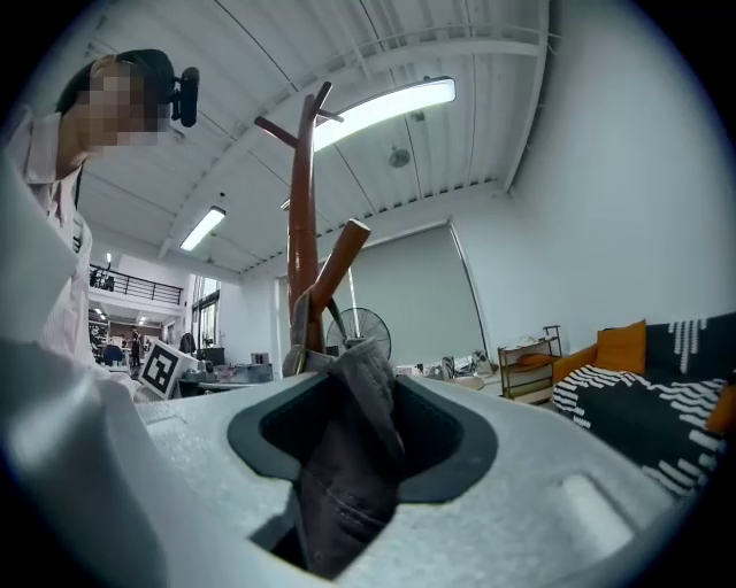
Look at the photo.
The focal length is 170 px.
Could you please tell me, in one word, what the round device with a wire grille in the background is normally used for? Cooling
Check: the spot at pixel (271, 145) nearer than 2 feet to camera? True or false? False
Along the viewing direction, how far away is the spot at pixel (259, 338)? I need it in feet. 10.2 feet
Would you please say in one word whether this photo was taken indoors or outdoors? Indoors
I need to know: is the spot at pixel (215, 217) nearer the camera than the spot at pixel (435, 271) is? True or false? True
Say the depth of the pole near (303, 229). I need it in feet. 0.6 feet
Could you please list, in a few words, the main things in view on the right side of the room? Sofa, orange cushion, black-and-white throw, small shelf
